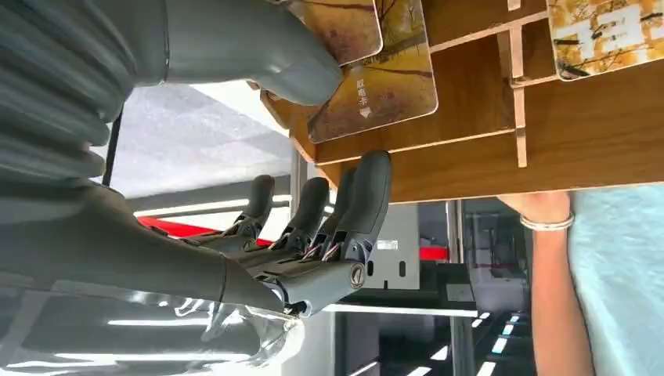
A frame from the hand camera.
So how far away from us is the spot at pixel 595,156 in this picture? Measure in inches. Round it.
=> 6
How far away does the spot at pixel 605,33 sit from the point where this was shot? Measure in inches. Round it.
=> 3
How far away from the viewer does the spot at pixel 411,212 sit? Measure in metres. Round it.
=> 1.08
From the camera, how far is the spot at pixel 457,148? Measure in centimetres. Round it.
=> 18
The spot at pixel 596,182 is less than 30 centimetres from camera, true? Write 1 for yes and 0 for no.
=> 1
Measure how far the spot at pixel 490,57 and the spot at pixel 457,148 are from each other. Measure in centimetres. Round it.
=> 5
